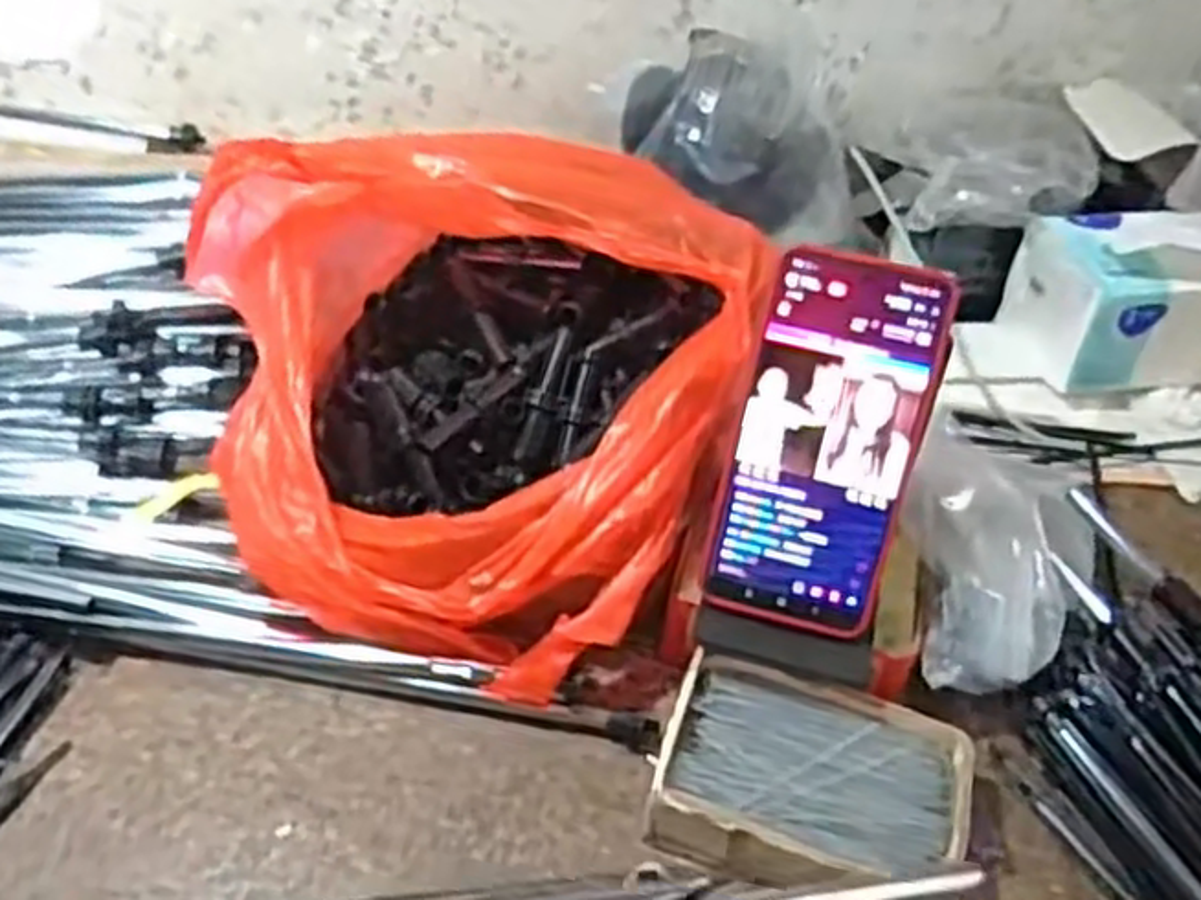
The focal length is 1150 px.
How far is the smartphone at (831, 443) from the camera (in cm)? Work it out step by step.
Opposite edges: (878, 258), (781, 625)
Actual size across the line of sight ~ 16.5 cm
Apparent size = sqrt((878 - 781)**2 + (625 - 258)**2) = 380 px
Depth = focal length * actual size / apparent size = 1150 * 16.5 / 380 = 49.9 cm
